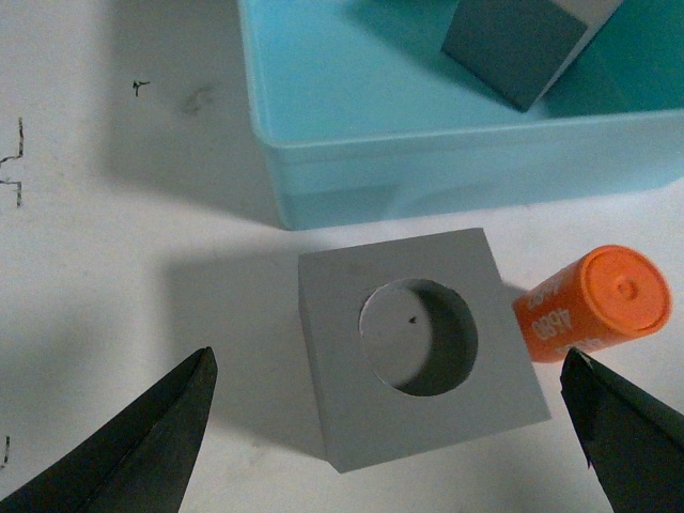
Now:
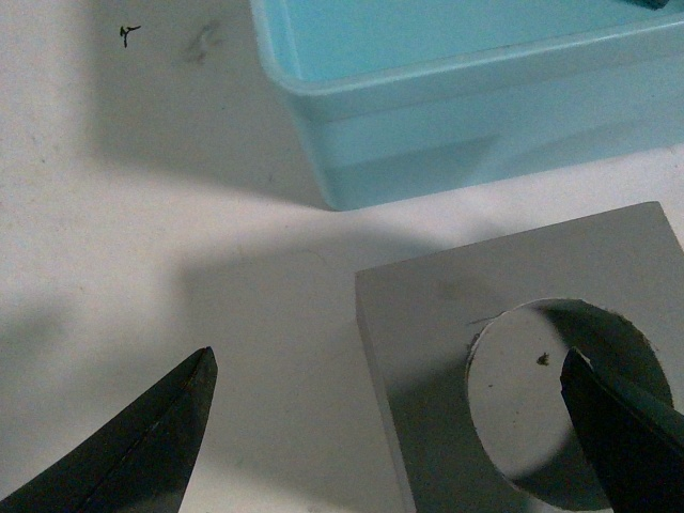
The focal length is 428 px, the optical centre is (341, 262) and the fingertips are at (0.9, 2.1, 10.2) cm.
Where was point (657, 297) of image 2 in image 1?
[475, 280]
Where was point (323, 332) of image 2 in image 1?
[273, 315]
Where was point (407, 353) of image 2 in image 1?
[326, 303]
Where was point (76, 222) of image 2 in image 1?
[85, 223]
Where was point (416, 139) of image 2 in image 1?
[349, 181]
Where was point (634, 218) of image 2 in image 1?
[467, 236]
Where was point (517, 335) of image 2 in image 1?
[397, 303]
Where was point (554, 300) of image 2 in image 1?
[417, 281]
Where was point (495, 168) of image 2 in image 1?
[403, 207]
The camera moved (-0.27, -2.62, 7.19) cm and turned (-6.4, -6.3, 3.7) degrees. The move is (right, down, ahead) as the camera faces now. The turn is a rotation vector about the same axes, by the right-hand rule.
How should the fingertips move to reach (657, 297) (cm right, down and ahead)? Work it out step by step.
Same point in image 1: (475, 280)
Lens distortion: small
Without the rotation = (475, 280) rotated by (6.4, 6.3, -3.7) degrees = (529, 221)
Parallax in x = 529 − 657 = -128 px
Pixels from centre = 529 − 341 = 188 px
Depth = (focal length × move right − pixels from centre × move ahead) / parallax = (428 × (-0.27) − 188 × 7.19) / (-128) = (-115.56 − 1351.72) / (-128) = -1467.28 / (-128) = 11.5 cm
Right of the camera = (x − centre x) × depth / focal length = (657 − 341) × 11.5 / 428 = 8.5 cm
Down from the camera = (y − centre y) × depth / focal length = (297 − 262) × 11.5 / 428 = 0.9 cm
Offset = (right, down, depth) − fingertips = (8.5, 0.9, 11.5) − (0.9, 2.1, 10.2) = (7.6, -1.2, 1.3) cm
Between the fingers? no
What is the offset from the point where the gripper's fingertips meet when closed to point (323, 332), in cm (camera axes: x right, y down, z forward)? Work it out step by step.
Same point in image 1: (273, 315)
Lens distortion: small
Without the rotation = (273, 315) rotated by (6.4, 6.3, -3.7) degrees = (323, 269)
Parallax in y = 269 − 332 = -63 px
Pixels from centre = 269 − 262 = 7 px
Depth = (focal length × move down − pixels from centre × move ahead) / parallax = (428 × (-2.62) − 7 × 7.19) / (-63) = (-1121.36 − 50.33) / (-63) = -1171.69 / (-63) = 18.6 cm
Right of the camera = (x − centre x) × depth / focal length = (323 − 341) × 18.6 / 428 = -0.8 cm
Down from the camera = (y − centre y) × depth / focal length = (332 − 262) × 18.6 / 428 = 3.0 cm
Offset = (right, down, depth) − fingertips = (-0.8, 3.0, 18.6) − (0.9, 2.1, 10.2) = (-1.7, 0.9, 8.4) cm
Between the fingers? no
